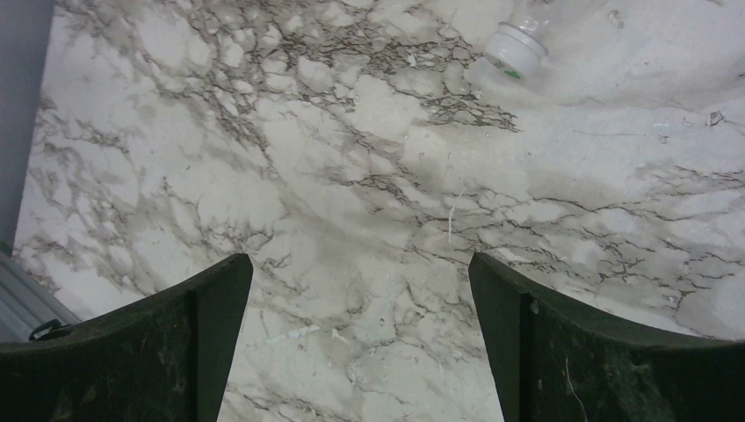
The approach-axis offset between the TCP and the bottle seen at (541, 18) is 16.9cm.
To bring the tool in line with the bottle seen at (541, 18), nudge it right.
